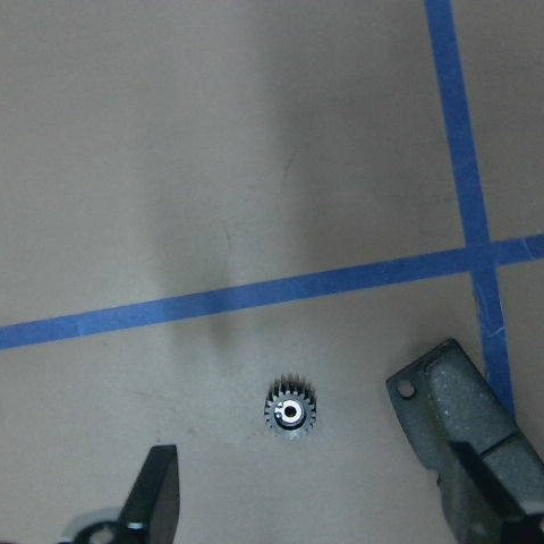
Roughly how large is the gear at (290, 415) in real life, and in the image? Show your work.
Actual size ≈ 2.5 cm
Opposite edges: (290, 376), (290, 438)
Size in the image = 438 - 376 = 62 px
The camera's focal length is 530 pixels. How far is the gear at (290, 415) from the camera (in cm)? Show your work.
Distance from the camera = focal length × actual size / size in the image = 530 × 2.5 / 62 = 21.4 cm
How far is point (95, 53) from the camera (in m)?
0.216
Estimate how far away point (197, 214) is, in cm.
22.0
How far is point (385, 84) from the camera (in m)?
0.211
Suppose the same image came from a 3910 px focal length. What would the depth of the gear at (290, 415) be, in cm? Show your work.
Distance from the camera = focal length × actual size / size in the image = 3910 × 2.5 / 62 = 157.7 cm
